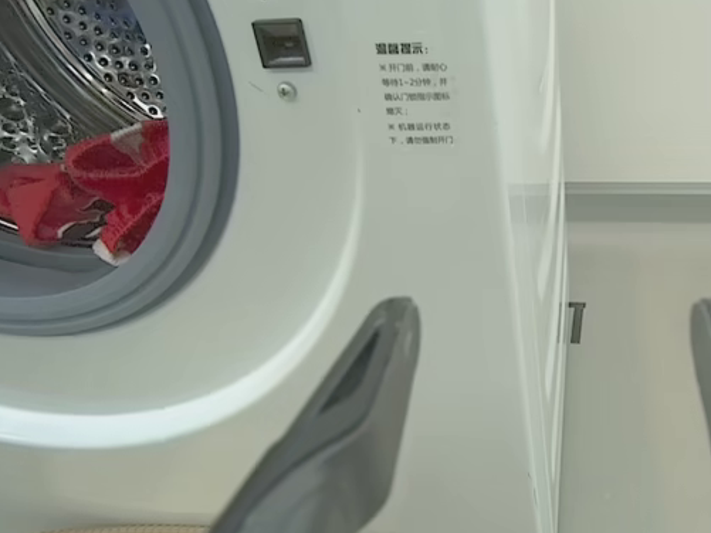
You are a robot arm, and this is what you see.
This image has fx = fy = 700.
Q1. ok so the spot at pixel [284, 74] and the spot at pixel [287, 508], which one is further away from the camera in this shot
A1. spot at pixel [284, 74]

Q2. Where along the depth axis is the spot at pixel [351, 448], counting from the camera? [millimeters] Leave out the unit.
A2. 79

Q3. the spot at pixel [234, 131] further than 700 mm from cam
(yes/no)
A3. No.

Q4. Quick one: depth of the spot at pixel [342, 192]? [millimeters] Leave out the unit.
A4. 327

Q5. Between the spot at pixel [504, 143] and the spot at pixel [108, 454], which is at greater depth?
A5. spot at pixel [108, 454]

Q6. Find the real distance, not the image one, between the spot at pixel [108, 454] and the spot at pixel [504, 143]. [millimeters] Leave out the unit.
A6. 318

